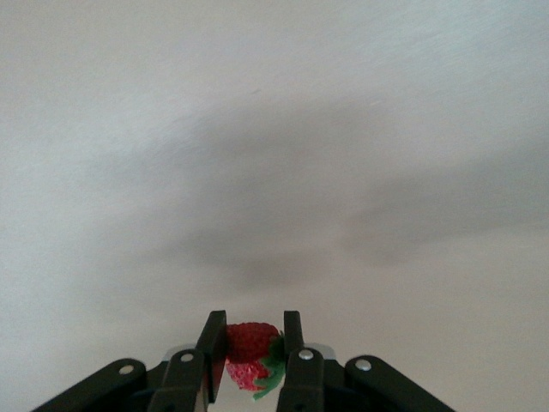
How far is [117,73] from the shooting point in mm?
228

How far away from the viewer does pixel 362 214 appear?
23.0 centimetres

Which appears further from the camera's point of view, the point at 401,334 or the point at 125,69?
the point at 401,334

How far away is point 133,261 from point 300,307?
0.486 feet

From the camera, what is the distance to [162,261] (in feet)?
0.92

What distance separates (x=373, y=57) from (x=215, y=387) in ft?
0.62

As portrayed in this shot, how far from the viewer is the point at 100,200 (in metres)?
0.27

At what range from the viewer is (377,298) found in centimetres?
25.1

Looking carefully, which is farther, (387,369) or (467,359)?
(467,359)

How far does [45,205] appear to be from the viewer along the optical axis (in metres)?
0.28

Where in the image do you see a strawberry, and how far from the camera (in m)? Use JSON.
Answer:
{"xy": [251, 354], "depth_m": 0.137}

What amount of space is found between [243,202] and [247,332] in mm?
117

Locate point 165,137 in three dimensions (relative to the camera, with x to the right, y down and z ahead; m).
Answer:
(-0.080, -0.050, 0.238)

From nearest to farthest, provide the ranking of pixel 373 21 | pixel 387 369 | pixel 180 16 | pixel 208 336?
1. pixel 387 369
2. pixel 208 336
3. pixel 373 21
4. pixel 180 16

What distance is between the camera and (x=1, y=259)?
31.9 cm

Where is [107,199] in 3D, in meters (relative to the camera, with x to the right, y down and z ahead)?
(-0.137, -0.006, 0.268)

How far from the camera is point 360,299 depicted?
9.99 inches

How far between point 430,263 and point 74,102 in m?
0.28
